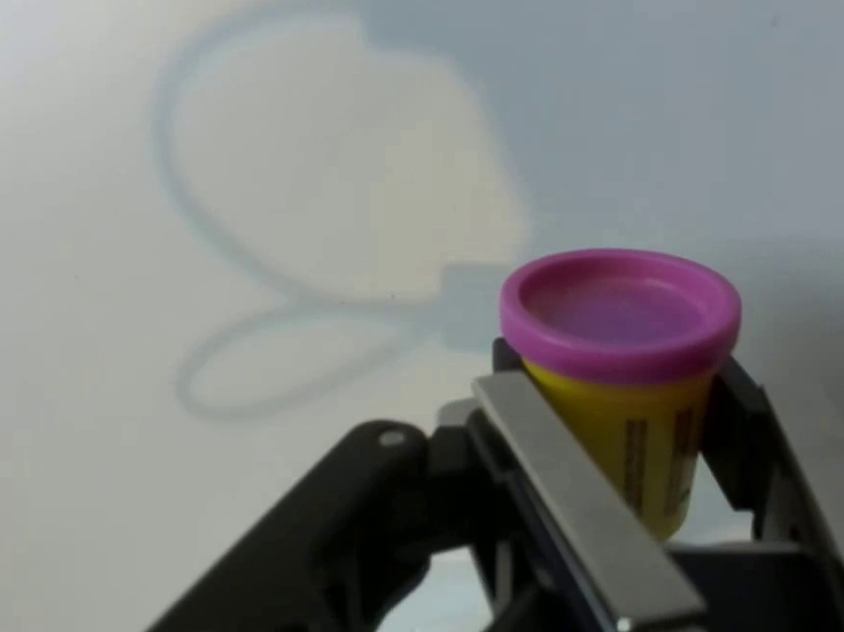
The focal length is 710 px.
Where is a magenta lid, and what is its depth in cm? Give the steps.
Location: (622, 318)
Opposite edges: (501, 316), (739, 316)
Size in the image = 739 - 501 = 238 px
Real size ~ 4.5 cm
Distance from the camera = focal length * real size / size in the image = 710 * 4.5 / 238 = 13.4 cm
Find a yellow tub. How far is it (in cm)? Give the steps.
Location: (638, 415)
Opposite edges: (518, 355), (707, 409)
Size in the image = sqrt((707 - 518)**2 + (409 - 355)**2) = 197 px
Real size ~ 3.8 cm
Distance from the camera = focal length * real size / size in the image = 710 * 3.8 / 197 = 13.7 cm
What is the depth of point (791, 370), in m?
0.206
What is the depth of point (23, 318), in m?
0.270
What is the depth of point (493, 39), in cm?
19.7
